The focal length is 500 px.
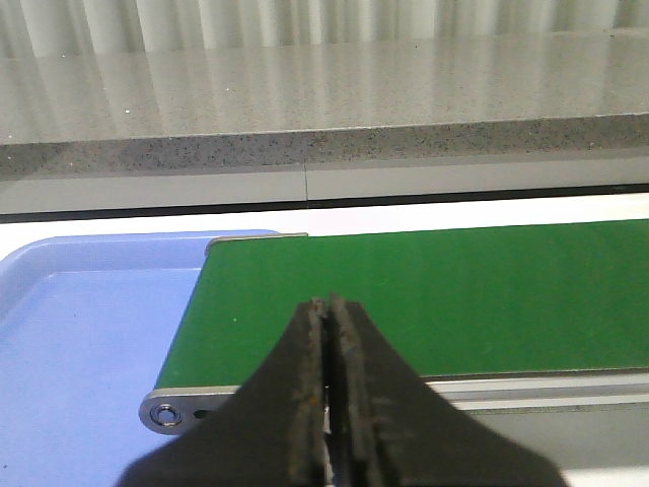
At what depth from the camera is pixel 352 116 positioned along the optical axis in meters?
0.569

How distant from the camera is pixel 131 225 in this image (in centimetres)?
56.1

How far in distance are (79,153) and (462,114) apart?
1.387 feet

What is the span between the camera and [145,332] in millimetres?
393

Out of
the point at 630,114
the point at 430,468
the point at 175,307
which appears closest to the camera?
the point at 430,468

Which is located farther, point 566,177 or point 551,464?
point 566,177

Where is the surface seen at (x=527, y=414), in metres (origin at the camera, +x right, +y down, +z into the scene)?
(0.104, 0.100, 0.259)

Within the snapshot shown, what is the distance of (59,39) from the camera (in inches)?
39.08

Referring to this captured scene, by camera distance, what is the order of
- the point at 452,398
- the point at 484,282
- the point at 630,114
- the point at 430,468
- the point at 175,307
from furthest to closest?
1. the point at 630,114
2. the point at 175,307
3. the point at 484,282
4. the point at 452,398
5. the point at 430,468

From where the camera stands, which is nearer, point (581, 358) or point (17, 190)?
point (581, 358)

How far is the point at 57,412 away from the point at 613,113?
56.9 cm

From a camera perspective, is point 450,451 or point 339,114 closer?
point 450,451

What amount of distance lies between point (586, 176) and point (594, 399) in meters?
0.379

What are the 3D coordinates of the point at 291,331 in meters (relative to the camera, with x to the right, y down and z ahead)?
(-0.007, 0.023, 0.103)

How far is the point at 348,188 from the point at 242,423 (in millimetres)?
511

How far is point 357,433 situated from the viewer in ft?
0.235

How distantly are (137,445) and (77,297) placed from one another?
18.4 cm

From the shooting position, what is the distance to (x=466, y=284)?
1.032 ft

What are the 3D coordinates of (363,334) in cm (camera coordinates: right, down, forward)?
(0.8, 2.2, 9.8)

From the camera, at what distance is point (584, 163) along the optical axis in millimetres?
557

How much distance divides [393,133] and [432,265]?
9.24 inches

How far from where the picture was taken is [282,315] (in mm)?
301

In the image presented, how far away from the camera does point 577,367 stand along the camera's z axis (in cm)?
25.1
